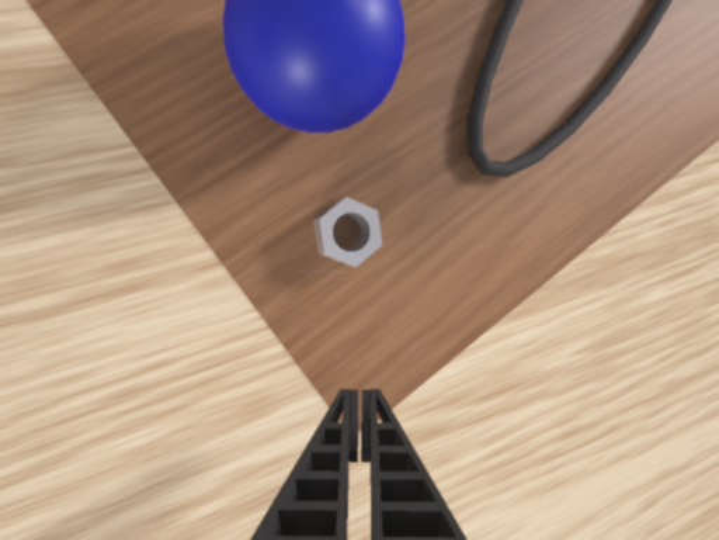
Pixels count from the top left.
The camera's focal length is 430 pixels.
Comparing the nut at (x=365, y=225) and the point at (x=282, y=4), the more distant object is the nut at (x=365, y=225).
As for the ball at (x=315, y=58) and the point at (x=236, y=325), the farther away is the point at (x=236, y=325).
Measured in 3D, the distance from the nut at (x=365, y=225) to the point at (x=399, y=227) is sixteen millimetres.
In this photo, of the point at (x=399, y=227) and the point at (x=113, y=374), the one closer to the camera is the point at (x=113, y=374).
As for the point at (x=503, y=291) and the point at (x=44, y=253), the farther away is the point at (x=503, y=291).
